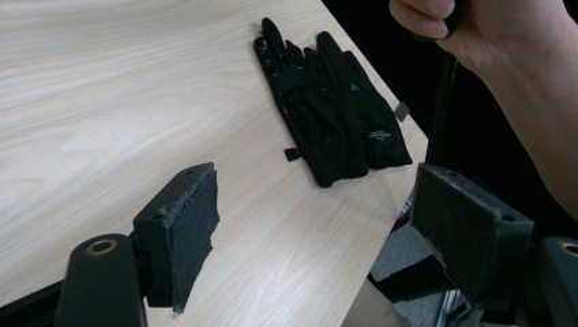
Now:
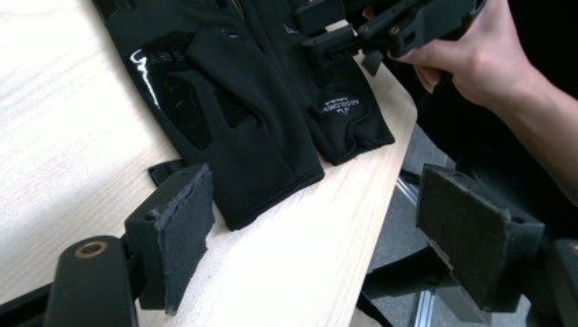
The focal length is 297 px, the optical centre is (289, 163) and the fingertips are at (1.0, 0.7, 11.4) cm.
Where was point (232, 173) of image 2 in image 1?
[323, 158]
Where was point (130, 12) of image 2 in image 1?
[280, 75]
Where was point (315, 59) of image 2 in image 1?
[366, 106]
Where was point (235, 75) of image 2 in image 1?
[324, 110]
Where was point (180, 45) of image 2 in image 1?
[300, 92]
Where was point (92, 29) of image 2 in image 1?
[261, 81]
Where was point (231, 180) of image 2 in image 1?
[323, 161]
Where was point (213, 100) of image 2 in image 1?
[314, 122]
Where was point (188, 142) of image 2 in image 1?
[304, 140]
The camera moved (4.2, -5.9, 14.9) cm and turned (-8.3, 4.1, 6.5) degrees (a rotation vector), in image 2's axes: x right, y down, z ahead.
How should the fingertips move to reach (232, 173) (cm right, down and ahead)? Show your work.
Match in image 1: (323, 158)
Lens distortion: small
Corrected for the turn = (323, 158) rotated by (8.3, -4.1, -6.5) degrees = (299, 112)
Disparity in x = 299 − 232 = 67 px
Pixels from centre = 299 − 289 = 10 px
Depth = (focal length × move right − pixels from centre × move ahead) ÷ disparity = (297 × 4.2 − 10 × 14.9) ÷ 67 = (1247.4 − 149) ÷ 67 = 1098.4 ÷ 67 = 16.4 cm
Right of the camera = (x − centre x) × depth ÷ focal length = (232 − 289) × 16.4 ÷ 297 = -3.1 cm
Down from the camera = (y − centre y) × depth ÷ focal length = (173 − 163) × 16.4 ÷ 297 = 0.6 cm
From the fingertips = (right, down, depth) − fingertips = (-3.1, 0.6, 16.4) − (1.0, 0.7, 11.4) = (-4.1, -0.1, 5.0) cm
Would the fingertips close on that exact spot? no
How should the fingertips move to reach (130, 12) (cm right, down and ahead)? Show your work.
Match in image 1: (280, 75)
Lens distortion: small
Corrected for the turn = (280, 75) rotated by (8.3, -4.1, -6.5) degrees = (244, 28)
Disparity in x = 244 − 130 = 114 px
Pixels from centre = 244 − 289 = -45 px
Depth = (focal length × move right − pixels from centre × move ahead) ÷ disparity = (297 × 4.2 − (-45) × 14.9) ÷ 114 = (1247.4 − (-670.5)) ÷ 114 = 1917.9 ÷ 114 = 16.8 cm
Right of the camera = (x − centre x) × depth ÷ focal length = (130 − 289) × 16.8 ÷ 297 = -9.0 cm
Down from the camera = (y − centre y) × depth ÷ focal length = (12 − 163) × 16.8 ÷ 297 = -8.5 cm
From the fingertips = (right, down, depth) − fingertips = (-9.0, -8.5, 16.8) − (1.0, 0.7, 11.4) = (-10.0, -9.2, 5.4) cm
Would the fingertips close on that exact spot? no
